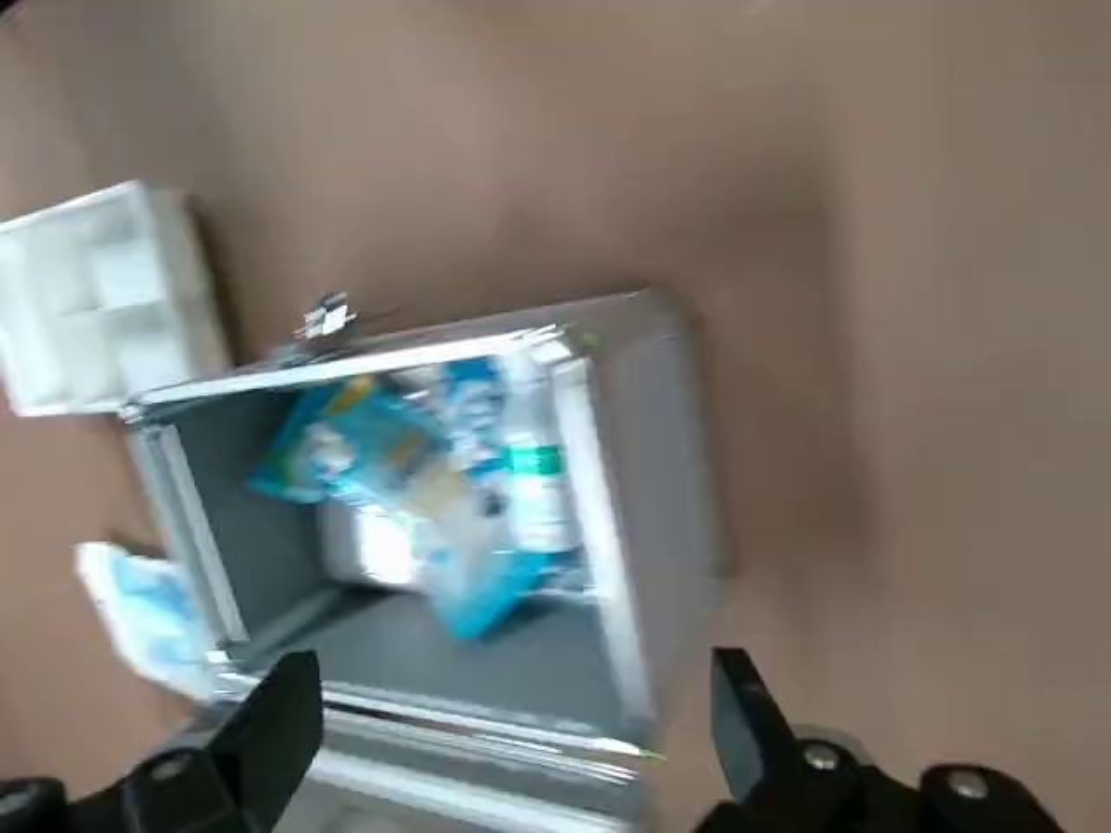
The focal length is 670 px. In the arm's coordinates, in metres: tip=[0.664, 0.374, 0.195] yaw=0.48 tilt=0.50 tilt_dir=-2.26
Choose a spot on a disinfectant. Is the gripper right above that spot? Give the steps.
Disinfectant: pixel (537, 485)
Going straight down, the gripper lands at: (640, 517)
Offset right in the picture ≈ -0.068 m
Offset up in the picture ≈ -0.020 m, after correcting for the viewing angle (in raw pixels, the point is above the landing spot)
Picture right, in the arm's axes = (cos(yaw), sin(yaw)) = (cos(0.48), sin(0.48)) = (0.887, 0.462)
Picture up, in the arm's axes = (-sin(yaw), cos(yaw)) = (-0.462, 0.887)
Move = offset right × picture right + offset up × picture up = -0.068 × (0.887, 0.462) + (-0.020) × (-0.462, 0.887) = (-0.051, -0.049) m
Goal = tip + move = (0.664, 0.374) + (-0.051, -0.049) = (0.613, 0.325) m
Length of the move = √((-0.051)² + (-0.049)²) = 0.071 m
Lined up (within 0.02 m)? 0.071 ≥ 0.02, so no
